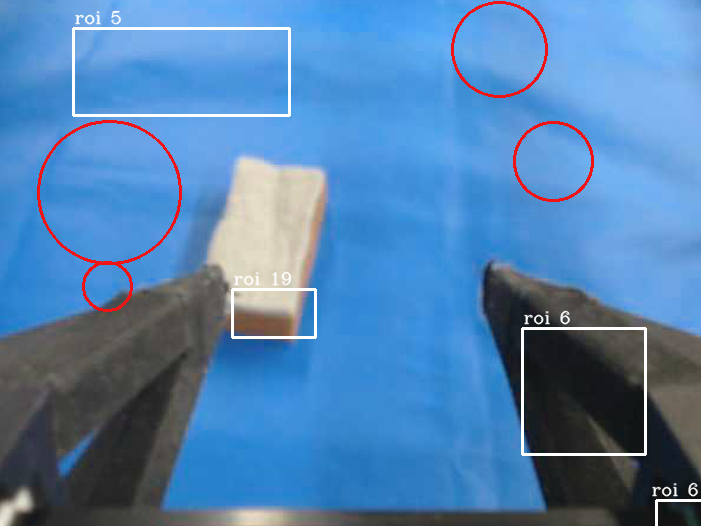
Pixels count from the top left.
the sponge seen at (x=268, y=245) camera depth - 424 millimetres
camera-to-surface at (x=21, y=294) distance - 425 millimetres
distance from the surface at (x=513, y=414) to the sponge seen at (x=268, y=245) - 163 millimetres
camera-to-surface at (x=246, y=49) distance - 595 millimetres
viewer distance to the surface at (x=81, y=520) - 97 millimetres
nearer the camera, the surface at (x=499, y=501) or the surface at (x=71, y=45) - The surface at (x=499, y=501)
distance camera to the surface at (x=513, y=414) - 408 millimetres
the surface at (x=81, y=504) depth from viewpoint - 122 millimetres
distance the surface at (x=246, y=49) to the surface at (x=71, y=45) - 133 millimetres
